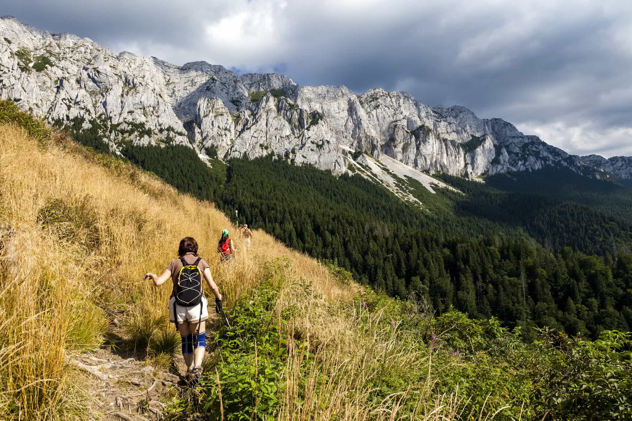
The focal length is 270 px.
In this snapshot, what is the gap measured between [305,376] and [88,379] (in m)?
2.01

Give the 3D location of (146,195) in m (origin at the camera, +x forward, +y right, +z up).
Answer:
(7.77, -4.89, 0.43)

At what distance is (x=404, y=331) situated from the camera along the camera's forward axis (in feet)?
17.5

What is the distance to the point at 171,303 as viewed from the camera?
10.9 feet

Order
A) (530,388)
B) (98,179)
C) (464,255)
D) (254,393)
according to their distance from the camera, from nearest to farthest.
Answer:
(254,393) → (530,388) → (98,179) → (464,255)

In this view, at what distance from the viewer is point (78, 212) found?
198 inches

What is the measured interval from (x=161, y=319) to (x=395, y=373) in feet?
10.6

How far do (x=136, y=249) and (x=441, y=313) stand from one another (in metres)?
10.2

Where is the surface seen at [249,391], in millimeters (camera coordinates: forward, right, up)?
(2260, -557, -1526)

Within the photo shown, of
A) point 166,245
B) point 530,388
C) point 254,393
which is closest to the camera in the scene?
point 254,393

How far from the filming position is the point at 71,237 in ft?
13.8

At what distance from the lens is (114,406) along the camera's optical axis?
2.51 meters

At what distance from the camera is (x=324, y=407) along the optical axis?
5.99ft

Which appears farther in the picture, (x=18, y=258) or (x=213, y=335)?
(x=213, y=335)

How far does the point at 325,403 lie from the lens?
180cm

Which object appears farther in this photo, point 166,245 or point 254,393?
point 166,245

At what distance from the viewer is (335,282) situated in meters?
10.1

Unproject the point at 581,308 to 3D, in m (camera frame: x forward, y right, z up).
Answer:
(55.16, 54.44, -20.21)

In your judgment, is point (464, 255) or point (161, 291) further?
point (464, 255)

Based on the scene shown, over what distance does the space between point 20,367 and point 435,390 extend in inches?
162

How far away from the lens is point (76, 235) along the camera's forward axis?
4.51 metres

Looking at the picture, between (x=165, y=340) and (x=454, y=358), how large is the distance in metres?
4.53

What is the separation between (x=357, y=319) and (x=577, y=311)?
76224 millimetres
